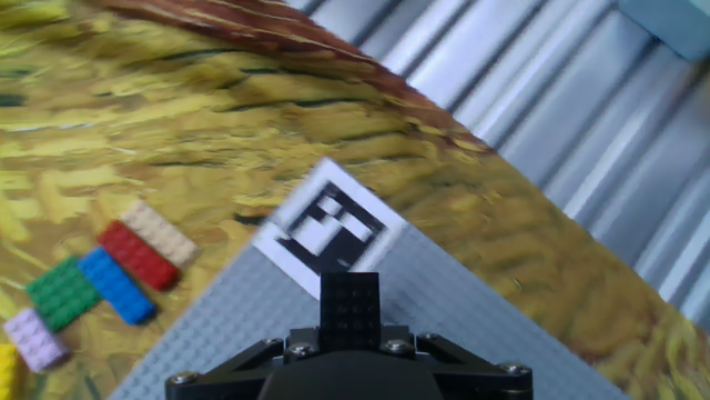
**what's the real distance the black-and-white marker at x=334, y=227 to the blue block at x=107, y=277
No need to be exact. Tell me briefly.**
Estimated: 13 cm.

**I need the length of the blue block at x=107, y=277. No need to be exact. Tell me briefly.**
Maybe 5 cm.

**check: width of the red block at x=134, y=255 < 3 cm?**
Yes

